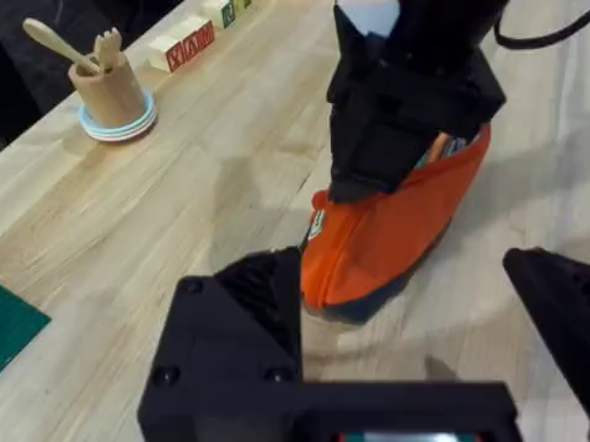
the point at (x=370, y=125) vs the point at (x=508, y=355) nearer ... the point at (x=370, y=125)
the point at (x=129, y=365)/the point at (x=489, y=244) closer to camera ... the point at (x=129, y=365)
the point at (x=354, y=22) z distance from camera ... 22 cm
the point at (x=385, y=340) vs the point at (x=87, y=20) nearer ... the point at (x=385, y=340)
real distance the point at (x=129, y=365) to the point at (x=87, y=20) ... 232 cm
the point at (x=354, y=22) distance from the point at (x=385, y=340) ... 23 cm
